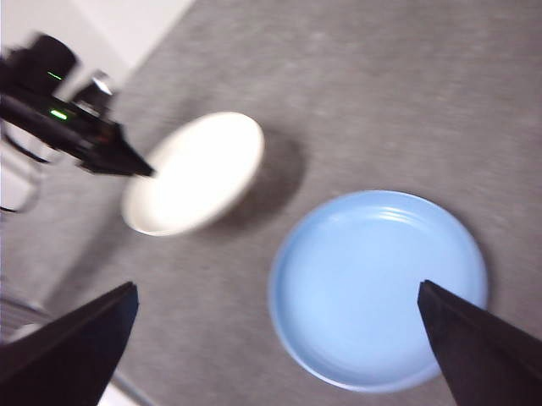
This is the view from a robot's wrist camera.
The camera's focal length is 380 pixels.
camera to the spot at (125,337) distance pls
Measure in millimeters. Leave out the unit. 115
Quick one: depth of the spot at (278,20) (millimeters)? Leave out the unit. 714
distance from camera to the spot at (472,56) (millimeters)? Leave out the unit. 485
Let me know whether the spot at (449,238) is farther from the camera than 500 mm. no
